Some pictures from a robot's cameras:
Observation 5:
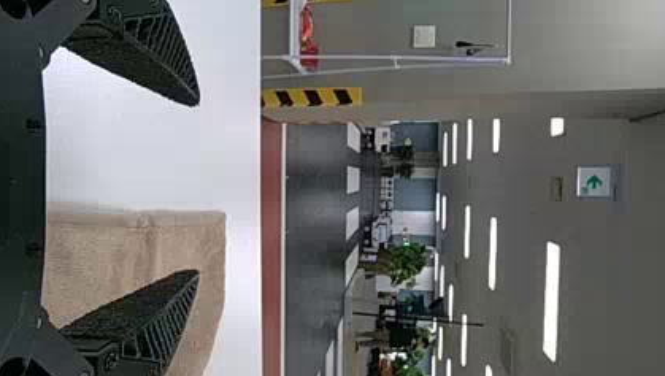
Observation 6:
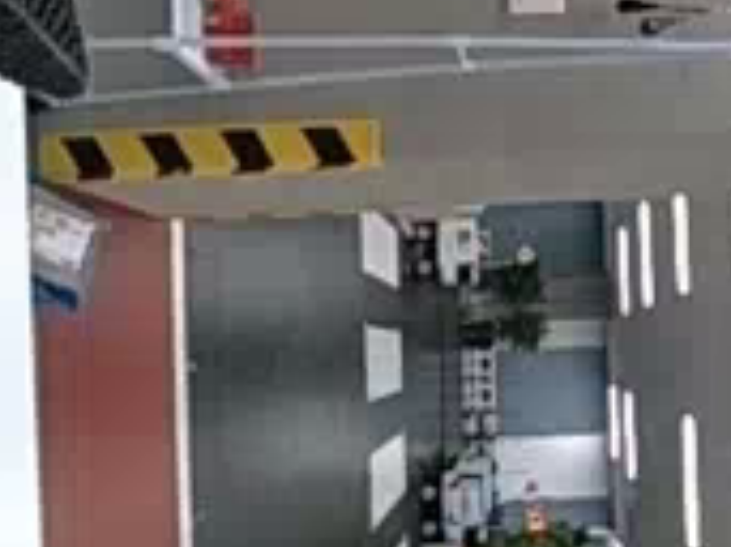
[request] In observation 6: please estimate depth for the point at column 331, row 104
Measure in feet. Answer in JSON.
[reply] {"result_ft": 6.9}
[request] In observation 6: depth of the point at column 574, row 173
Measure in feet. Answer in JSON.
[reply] {"result_ft": 7.7}
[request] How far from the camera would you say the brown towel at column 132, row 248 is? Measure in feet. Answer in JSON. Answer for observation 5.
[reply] {"result_ft": 1.0}
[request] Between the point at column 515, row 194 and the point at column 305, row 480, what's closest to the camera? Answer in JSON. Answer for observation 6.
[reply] {"result": "point at column 515, row 194"}
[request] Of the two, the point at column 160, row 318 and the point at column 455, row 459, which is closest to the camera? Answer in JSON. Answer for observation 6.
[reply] {"result": "point at column 160, row 318"}
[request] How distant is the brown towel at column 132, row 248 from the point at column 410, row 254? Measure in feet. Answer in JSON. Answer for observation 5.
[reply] {"result_ft": 29.2}
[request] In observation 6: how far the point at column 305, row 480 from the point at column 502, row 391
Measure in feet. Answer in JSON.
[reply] {"result_ft": 15.9}
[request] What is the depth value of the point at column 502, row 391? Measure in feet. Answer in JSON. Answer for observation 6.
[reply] {"result_ft": 30.4}
